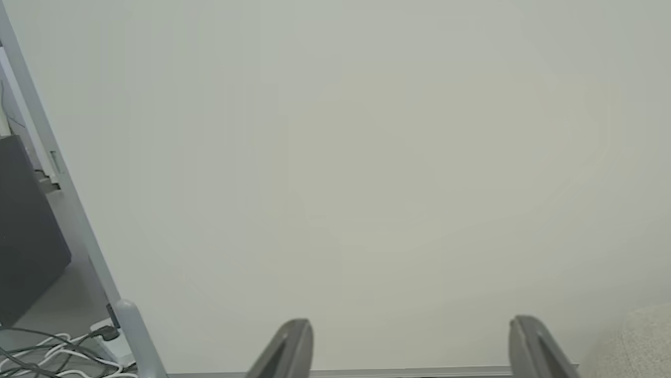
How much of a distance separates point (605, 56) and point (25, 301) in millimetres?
1691

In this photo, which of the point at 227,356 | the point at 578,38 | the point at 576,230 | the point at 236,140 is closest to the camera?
the point at 578,38

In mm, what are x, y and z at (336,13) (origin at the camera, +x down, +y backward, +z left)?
(-218, -681, -5)

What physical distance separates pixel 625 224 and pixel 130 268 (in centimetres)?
80.5

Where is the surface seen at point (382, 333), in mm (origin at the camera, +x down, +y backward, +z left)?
(247, -810, -77)

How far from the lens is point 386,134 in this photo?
71.0 centimetres

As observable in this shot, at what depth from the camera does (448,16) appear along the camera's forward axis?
65.1cm

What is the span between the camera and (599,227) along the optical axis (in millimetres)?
676

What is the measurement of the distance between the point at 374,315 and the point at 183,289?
0.332 meters

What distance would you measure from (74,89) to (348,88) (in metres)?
0.399

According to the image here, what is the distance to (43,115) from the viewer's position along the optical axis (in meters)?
0.811

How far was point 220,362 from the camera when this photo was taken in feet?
2.968

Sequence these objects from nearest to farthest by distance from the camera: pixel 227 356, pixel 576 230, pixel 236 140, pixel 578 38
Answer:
pixel 578 38 < pixel 576 230 < pixel 236 140 < pixel 227 356

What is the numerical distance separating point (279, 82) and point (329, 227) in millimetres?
215

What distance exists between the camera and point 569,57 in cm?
62.9

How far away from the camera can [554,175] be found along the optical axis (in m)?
0.672

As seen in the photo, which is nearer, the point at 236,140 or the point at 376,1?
the point at 376,1

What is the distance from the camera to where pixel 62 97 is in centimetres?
80.0

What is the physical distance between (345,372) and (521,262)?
37.5cm

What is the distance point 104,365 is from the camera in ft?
3.794

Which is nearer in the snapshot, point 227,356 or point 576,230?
point 576,230

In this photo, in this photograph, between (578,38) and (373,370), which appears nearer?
(578,38)

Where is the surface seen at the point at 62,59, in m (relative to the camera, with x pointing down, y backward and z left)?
(-0.174, -0.782, 0.377)
